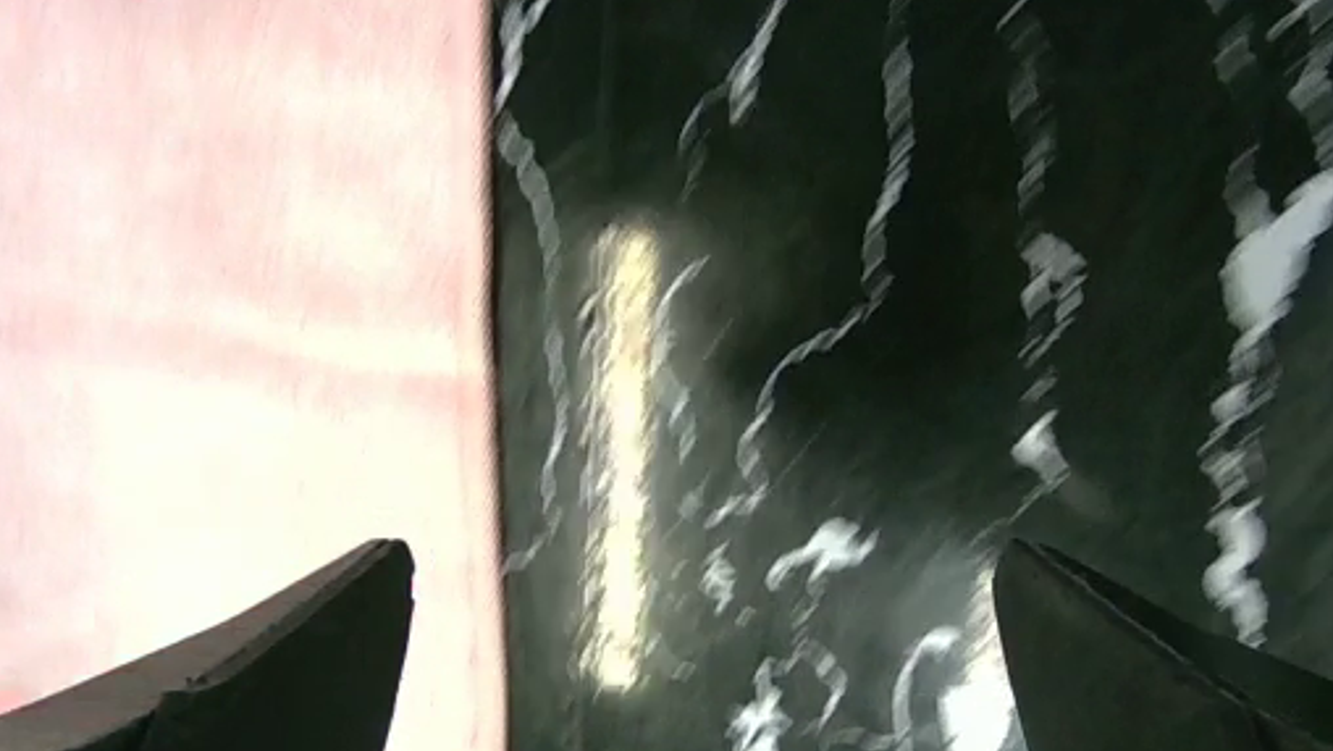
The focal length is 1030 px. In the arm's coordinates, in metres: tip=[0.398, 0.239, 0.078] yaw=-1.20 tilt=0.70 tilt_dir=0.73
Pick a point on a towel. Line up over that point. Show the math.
Towel: at (182, 363)
Going straight down, the gripper lands at: (798, 458)
Gap right in the image ≈ -0.152 m
Gap up in the image ≈ 0.015 m
Image right, in the arm's axes = (cos(yaw), sin(yaw)) = (cos(-1.20), sin(-1.20)) = (0.362, -0.932)
Image up, in the arm's axes = (-sin(yaw), cos(yaw)) = (0.932, 0.362)
Move = gap right · image right + gap up · image up = -0.152 · (0.362, -0.932) + 0.015 · (0.932, 0.362) = (-0.041, 0.147) m
Goal = tip + move = (0.398, 0.239) + (-0.041, 0.147) = (0.357, 0.386) m
Length of the move = √((-0.041)² + 0.147²) = 0.153 m
Lined up to begin with (within 0.02 m)? 0.153 ≥ 0.02, so no
